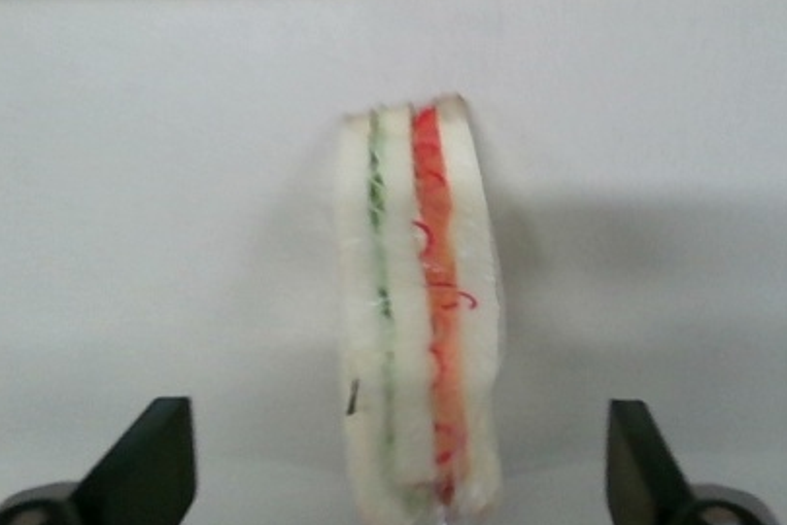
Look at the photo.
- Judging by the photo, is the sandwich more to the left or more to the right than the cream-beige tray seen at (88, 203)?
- Right.
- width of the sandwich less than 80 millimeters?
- Yes.
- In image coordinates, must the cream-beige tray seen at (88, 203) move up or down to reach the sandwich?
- Down.
